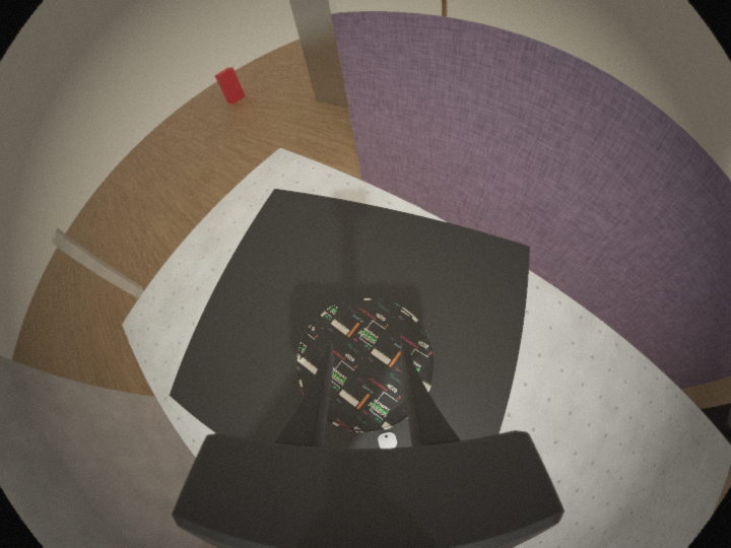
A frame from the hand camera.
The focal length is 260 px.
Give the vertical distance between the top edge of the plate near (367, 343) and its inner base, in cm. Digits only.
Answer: 1.0
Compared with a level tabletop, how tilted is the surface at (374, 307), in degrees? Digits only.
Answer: 22
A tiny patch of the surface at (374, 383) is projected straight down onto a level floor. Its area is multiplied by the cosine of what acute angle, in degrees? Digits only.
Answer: 0
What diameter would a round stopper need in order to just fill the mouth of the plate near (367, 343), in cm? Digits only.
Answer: 17.1
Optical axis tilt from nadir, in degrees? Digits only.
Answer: 27
